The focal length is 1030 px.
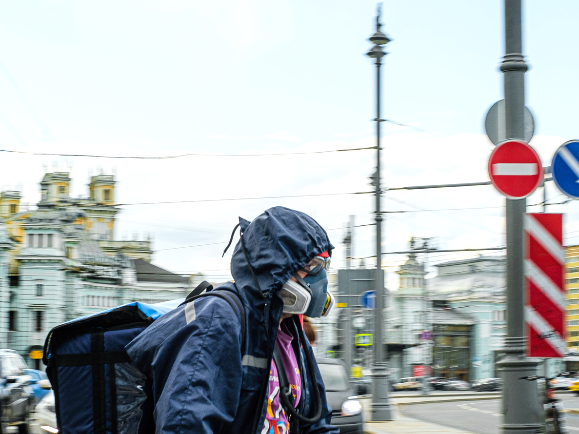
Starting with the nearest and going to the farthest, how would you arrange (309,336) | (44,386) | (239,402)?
(239,402) → (309,336) → (44,386)

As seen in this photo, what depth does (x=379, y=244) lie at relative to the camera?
84.4ft

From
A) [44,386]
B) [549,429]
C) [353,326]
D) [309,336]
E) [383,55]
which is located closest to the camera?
[309,336]

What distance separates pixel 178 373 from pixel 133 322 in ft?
1.76

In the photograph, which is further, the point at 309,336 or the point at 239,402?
the point at 309,336

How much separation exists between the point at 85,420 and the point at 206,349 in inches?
24.6

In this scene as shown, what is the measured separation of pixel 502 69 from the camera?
12089 millimetres

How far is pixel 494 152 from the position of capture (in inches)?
450

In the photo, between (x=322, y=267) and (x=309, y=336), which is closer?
(x=322, y=267)

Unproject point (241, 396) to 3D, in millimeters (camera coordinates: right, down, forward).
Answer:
(-135, 507, 2897)

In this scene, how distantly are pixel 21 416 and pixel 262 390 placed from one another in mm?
19637

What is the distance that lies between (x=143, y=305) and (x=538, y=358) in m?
9.23

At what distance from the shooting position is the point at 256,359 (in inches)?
115

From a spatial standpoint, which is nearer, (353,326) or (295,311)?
(295,311)

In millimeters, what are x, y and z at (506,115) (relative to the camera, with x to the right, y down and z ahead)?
(2492, -1169, 12065)

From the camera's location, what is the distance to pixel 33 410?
2590cm

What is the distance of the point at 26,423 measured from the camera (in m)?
21.8

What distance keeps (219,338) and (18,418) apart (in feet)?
63.9

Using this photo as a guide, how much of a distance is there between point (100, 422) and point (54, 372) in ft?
0.76

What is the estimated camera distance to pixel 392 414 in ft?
87.5

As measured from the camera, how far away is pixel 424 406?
130 ft

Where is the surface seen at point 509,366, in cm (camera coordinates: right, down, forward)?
(244, 167, 1156)

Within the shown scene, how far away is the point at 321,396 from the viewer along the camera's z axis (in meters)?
3.29
